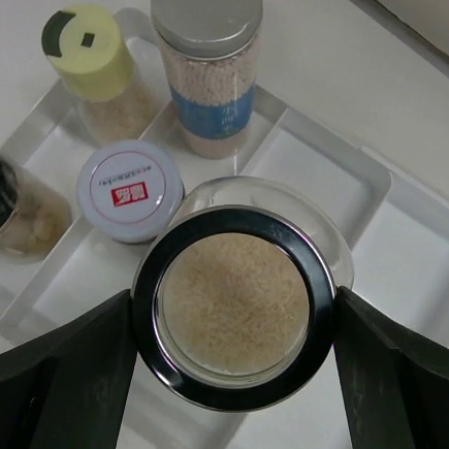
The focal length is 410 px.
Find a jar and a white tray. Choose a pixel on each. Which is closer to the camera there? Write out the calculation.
Jar: pixel (209, 45), depth ≈ 20.3 cm
White tray: pixel (424, 256), depth ≈ 34.4 cm
Comparison: 20.3 < 34.4
Answer: jar
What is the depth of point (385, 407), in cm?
8.9
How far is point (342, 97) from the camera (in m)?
0.369
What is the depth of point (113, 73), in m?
0.250
